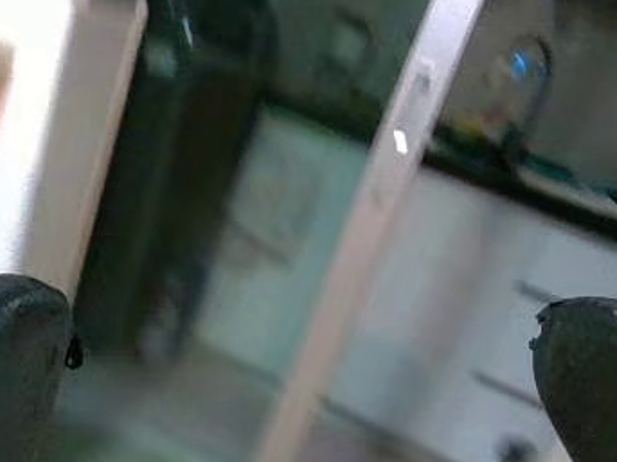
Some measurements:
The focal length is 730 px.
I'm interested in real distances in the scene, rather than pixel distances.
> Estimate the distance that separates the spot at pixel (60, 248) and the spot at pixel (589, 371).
89.0 centimetres
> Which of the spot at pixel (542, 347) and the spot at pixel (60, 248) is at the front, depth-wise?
the spot at pixel (542, 347)
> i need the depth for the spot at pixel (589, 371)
9.3 centimetres
